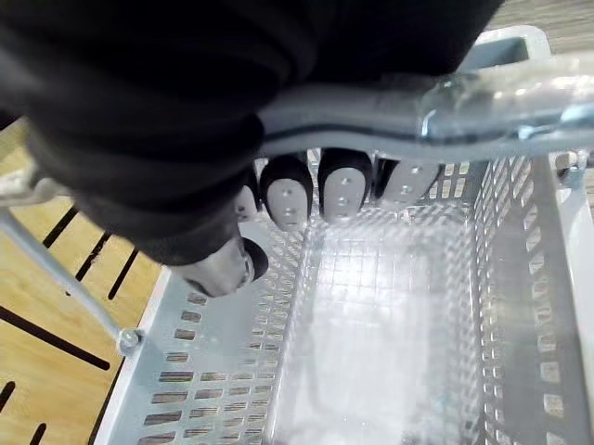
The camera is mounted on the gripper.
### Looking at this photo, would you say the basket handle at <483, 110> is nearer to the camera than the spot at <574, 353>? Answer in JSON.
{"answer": true}

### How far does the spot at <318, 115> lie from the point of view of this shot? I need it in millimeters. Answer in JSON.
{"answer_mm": 67}

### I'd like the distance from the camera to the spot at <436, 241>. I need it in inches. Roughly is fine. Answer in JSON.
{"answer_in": 13}

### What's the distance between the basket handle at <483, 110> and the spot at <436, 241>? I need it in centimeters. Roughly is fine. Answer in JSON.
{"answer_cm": 30}

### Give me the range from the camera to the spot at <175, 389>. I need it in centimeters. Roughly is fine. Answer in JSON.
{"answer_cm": 21}

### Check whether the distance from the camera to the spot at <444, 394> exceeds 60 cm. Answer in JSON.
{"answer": false}

